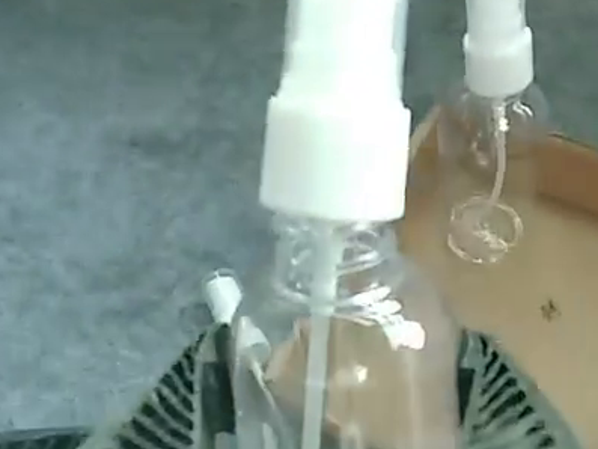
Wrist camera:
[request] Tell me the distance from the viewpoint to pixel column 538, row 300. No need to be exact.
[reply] approx. 12 in
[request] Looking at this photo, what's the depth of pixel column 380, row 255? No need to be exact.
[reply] approx. 4 in
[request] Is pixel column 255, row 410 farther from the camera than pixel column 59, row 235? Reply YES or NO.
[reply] NO
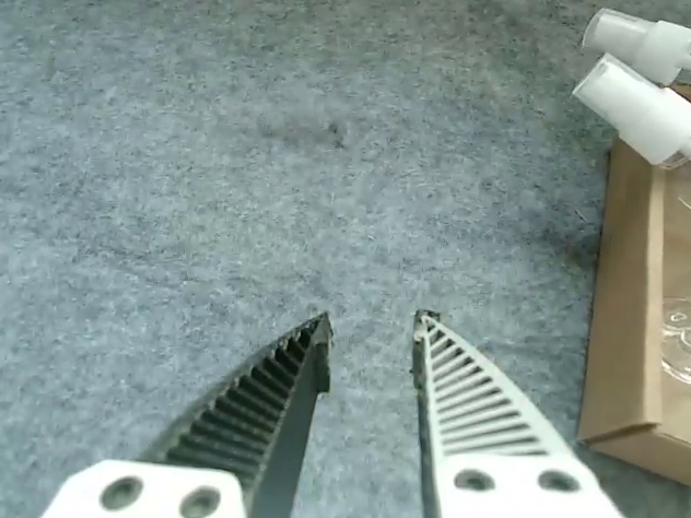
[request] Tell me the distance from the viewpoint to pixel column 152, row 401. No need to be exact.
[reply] approx. 7 in
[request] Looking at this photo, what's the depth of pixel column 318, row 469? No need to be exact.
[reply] approx. 7 in
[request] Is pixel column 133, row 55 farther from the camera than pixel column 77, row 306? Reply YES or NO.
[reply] YES
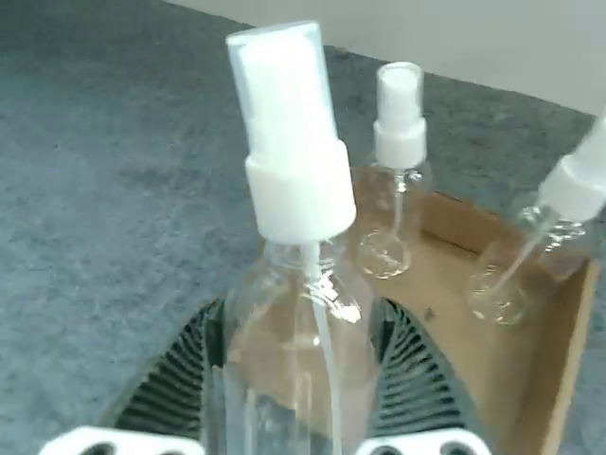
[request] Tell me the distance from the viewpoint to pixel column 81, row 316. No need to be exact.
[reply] approx. 11 in
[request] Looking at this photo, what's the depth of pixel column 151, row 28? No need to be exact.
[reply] approx. 18 in
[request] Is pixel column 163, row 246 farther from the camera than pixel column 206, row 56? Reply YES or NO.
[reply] NO
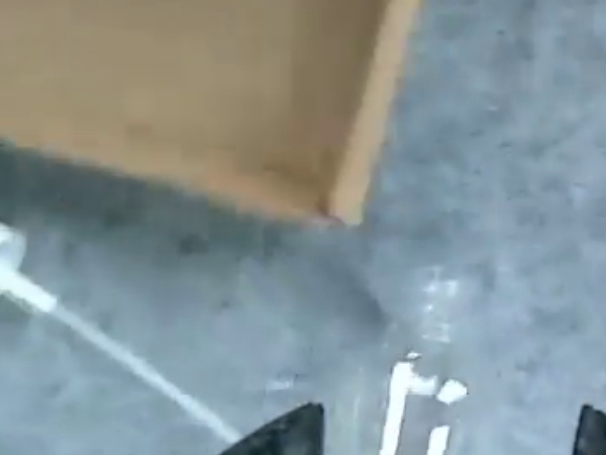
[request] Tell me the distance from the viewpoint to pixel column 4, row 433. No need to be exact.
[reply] approx. 9 in
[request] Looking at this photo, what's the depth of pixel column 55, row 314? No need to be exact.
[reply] approx. 9 in
